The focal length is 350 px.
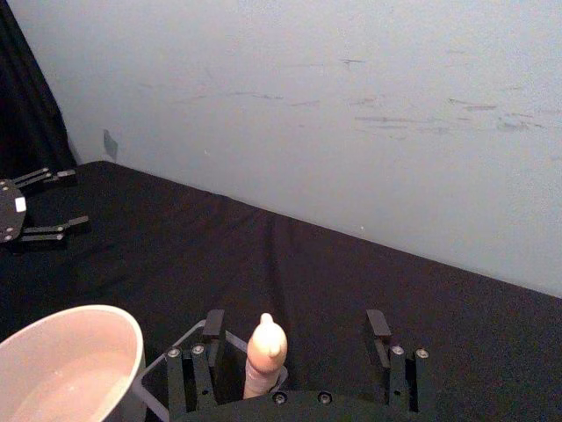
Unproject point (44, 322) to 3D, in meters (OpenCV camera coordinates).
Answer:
(-0.197, 0.093, 0.286)

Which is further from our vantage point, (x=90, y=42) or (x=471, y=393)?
(x=90, y=42)

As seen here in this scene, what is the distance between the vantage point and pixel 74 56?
2.275 ft

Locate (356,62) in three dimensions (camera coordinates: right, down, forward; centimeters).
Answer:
(8.0, -15.4, 35.6)

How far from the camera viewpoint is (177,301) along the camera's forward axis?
0.39m

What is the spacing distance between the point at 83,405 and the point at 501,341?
0.36m

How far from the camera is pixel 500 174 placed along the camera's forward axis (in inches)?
12.74

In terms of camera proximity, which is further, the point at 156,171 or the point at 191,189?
the point at 156,171

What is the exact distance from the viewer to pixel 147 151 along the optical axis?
69.8cm

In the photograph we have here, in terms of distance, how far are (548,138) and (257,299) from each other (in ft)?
1.01

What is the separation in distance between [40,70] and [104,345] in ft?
2.61

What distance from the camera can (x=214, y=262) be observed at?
443 millimetres

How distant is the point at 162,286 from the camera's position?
0.41 meters

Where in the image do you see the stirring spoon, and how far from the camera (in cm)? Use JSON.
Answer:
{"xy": [265, 356], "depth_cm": 14.2}

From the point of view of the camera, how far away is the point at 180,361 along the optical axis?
128mm

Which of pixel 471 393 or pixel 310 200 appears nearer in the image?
pixel 471 393

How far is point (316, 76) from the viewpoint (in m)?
0.39

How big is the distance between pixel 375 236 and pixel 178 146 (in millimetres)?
383
